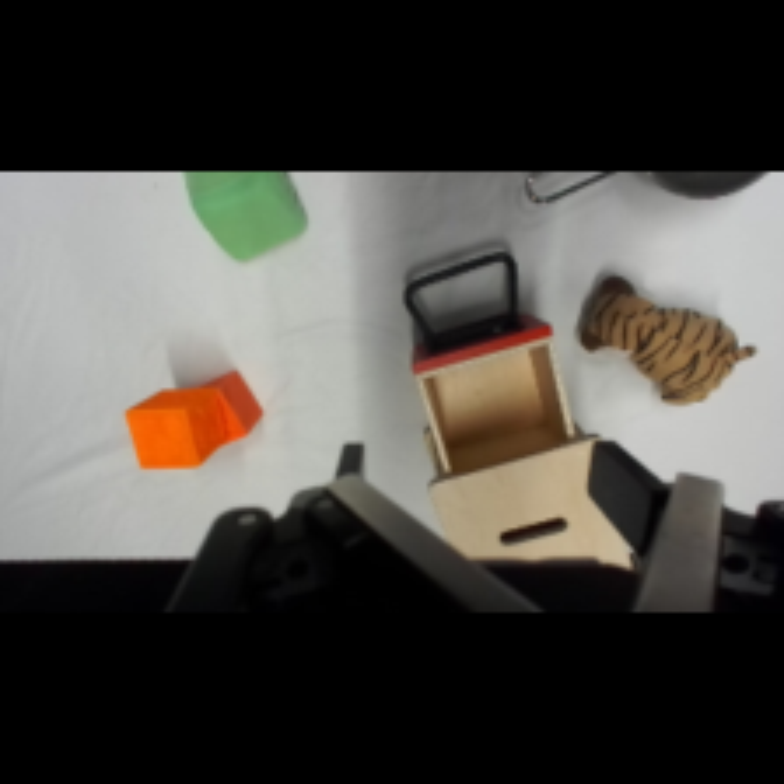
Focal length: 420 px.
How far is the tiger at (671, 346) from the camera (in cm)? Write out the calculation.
Physical span ≈ 13.4 cm
Edge pixels: (593, 295), (722, 379)
Span in pixels = sqrt((722 - 593)^2 + (379 - 295)^2) = 154 px
Distance from the camera = focal length * physical span / span in pixels = 420 * 13.4 / 154 = 36.5 cm
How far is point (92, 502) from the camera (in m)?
0.529
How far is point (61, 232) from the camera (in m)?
0.408
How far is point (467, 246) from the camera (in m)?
0.403
